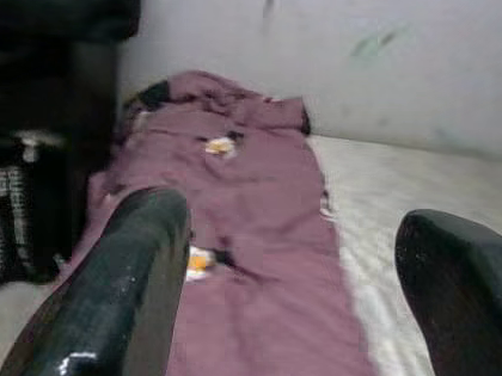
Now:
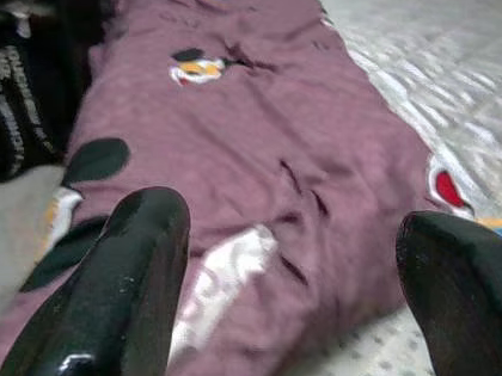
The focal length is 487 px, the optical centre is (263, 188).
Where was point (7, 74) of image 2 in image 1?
[3, 193]
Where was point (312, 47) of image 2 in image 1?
[304, 249]
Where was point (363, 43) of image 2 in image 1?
[358, 238]
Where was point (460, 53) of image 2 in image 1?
hidden
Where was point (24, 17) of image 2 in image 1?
[33, 144]
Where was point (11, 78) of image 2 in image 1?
[6, 196]
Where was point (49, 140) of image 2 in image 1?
[30, 261]
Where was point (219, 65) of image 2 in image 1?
[205, 258]
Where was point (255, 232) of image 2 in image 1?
out of view
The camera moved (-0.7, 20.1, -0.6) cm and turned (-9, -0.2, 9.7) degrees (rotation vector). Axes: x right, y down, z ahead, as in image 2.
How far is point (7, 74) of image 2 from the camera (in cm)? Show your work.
In image 1: (3, 193)
Lens distortion: small
Without the rotation = (3, 193) rotated by (9, 0.2, -9.7) degrees = (2, 160)
Disparity in y = 160 − 74 = 86 px
Pixels from centre = 160 − 188 = -28 px
Depth = (focal length × move down − pixels from centre × move ahead) ÷ disparity = (487 × 20.1 − (-28) × (-0.6)) ÷ 86 = (9788.7 − 16.8) ÷ 86 = 9771.9 ÷ 86 = 113.6 cm
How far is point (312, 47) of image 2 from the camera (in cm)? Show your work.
In image 1: (304, 249)
Lens distortion: small
Without the rotation = (304, 249) rotated by (9, 0.2, -9.7) degrees = (309, 165)
Disparity in y = 165 − 47 = 118 px
Pixels from centre = 165 − 188 = -23 px
Depth = (focal length × move down − pixels from centre × move ahead) ÷ disparity = (487 × 20.1 − (-23) × (-0.6)) ÷ 118 = (9788.7 − 13.8) ÷ 118 = 9774.9 ÷ 118 = 82.8 cm
